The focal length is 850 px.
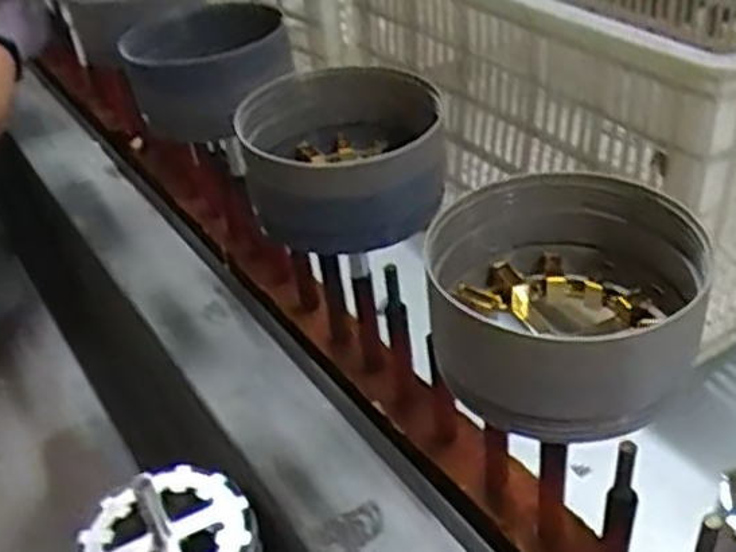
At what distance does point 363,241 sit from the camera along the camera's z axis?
548 mm

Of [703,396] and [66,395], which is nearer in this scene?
[703,396]

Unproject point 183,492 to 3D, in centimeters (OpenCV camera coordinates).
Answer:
(-14.6, 17.1, 68.4)

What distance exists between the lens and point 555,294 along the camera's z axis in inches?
19.05

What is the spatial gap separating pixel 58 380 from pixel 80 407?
0.053 metres

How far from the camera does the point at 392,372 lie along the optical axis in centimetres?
67.9

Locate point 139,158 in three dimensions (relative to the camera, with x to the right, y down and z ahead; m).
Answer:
(-0.305, -0.157, 1.153)

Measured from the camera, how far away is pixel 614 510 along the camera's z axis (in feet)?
1.506

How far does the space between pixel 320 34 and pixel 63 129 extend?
1.262 ft

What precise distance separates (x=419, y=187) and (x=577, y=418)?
206 millimetres

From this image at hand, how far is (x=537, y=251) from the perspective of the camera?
0.488 meters

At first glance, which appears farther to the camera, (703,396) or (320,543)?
(703,396)

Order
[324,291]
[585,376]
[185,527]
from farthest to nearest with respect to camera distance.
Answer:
[324,291] > [185,527] > [585,376]

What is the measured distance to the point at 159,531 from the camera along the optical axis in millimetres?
632

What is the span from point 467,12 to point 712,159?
260mm

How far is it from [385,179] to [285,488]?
0.812ft

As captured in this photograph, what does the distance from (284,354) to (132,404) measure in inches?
28.82

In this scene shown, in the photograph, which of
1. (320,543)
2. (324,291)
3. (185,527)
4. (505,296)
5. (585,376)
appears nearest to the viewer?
(585,376)

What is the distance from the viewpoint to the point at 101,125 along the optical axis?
1.260 m

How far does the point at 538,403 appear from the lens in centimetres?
39.5

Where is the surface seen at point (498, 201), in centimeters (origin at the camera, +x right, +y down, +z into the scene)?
(7.0, -4.0, 45.6)

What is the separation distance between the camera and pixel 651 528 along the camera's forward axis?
70.4cm

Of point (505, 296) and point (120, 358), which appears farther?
point (120, 358)
